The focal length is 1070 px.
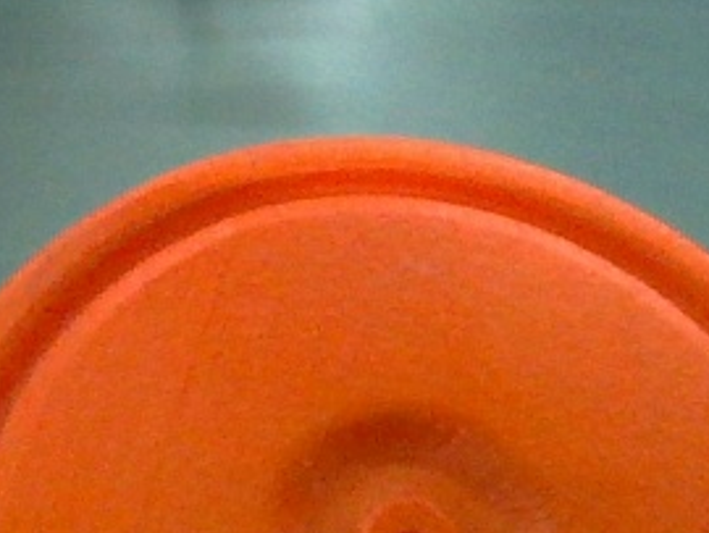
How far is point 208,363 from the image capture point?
0.088m

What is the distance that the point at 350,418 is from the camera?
0.286 ft

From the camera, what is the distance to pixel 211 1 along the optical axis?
5.946 feet

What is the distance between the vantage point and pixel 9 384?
8.6 centimetres

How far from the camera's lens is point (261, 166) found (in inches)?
3.50

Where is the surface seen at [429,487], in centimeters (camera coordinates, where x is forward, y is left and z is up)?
(8.7, -0.6, -1.8)

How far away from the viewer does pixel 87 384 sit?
8.7 cm

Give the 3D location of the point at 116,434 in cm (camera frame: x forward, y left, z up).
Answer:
(8.6, 2.0, -1.4)

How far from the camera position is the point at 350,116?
1.489 metres

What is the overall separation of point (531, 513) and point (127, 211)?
0.041 metres

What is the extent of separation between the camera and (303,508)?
0.280ft

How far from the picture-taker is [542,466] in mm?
88

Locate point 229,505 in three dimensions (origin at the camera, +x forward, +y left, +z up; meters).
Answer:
(0.085, 0.010, -0.019)
